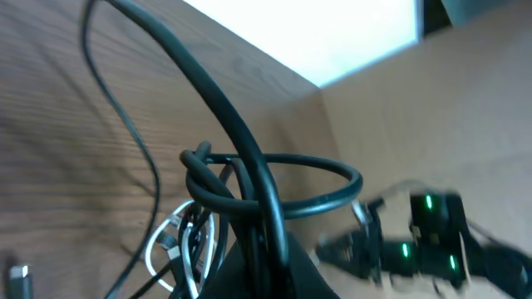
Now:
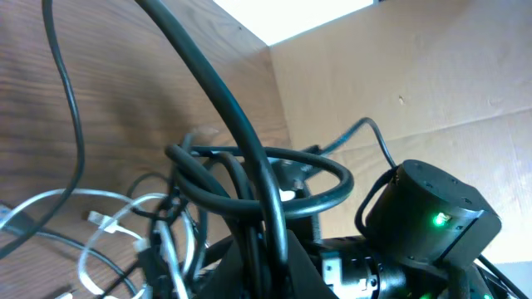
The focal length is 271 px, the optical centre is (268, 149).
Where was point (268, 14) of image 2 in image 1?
[320, 62]
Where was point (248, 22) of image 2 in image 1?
[301, 70]
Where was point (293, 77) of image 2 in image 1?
[345, 114]
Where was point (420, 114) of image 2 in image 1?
[480, 143]
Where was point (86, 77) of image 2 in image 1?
[198, 136]
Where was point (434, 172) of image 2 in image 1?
moved
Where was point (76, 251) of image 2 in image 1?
[199, 271]
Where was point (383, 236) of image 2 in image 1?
moved
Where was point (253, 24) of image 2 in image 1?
[306, 71]
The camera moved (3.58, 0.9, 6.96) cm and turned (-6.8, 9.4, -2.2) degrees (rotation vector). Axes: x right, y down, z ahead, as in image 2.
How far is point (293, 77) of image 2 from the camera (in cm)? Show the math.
In image 1: (345, 114)
Lens distortion: small
Without the rotation = (345, 114) rotated by (6.8, -9.4, 2.2) degrees = (302, 84)
Parallax in x = 302 - 293 = 9 px, too small to triangulate
Depth ≈ 92.1 cm
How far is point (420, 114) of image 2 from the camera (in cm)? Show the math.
In image 1: (480, 143)
Lens distortion: small
Without the rotation = (480, 143) rotated by (6.8, -9.4, 2.2) degrees = (418, 119)
Parallax in y = 119 - 114 = 5 px, too small to triangulate
Depth ≈ 79.7 cm
